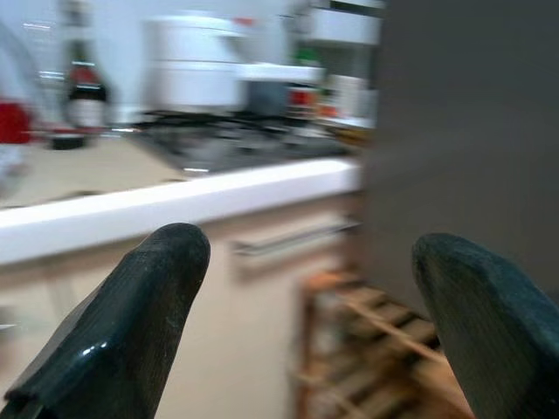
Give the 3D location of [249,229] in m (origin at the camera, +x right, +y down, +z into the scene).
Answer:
(-0.043, 0.027, 0.465)

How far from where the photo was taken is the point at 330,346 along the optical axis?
532 millimetres

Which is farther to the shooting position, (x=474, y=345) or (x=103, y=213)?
(x=103, y=213)

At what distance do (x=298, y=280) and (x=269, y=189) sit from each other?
0.165 meters

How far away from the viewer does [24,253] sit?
320 mm

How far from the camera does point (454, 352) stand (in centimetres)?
8.2

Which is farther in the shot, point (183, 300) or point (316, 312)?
point (316, 312)

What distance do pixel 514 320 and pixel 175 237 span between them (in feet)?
0.235

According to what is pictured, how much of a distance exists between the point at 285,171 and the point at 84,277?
10.59 inches

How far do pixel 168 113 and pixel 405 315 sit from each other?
1.945ft

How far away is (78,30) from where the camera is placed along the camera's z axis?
26.53 inches

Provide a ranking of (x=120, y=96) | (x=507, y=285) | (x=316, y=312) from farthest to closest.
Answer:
(x=120, y=96)
(x=316, y=312)
(x=507, y=285)

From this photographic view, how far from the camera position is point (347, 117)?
91.5 centimetres

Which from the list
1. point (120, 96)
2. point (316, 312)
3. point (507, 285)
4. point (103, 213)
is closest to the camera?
point (507, 285)

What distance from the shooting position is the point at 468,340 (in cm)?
7.5

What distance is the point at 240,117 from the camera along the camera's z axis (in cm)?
81.4

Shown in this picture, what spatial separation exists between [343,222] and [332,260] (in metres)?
0.071

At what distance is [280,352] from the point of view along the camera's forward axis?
1.886ft

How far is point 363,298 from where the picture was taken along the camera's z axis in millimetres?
497

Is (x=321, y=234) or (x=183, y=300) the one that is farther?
(x=321, y=234)

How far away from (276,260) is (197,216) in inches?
5.87

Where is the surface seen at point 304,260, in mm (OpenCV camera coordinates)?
(34, 79, 542)

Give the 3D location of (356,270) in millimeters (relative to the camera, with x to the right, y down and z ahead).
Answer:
(104, 86, 498)
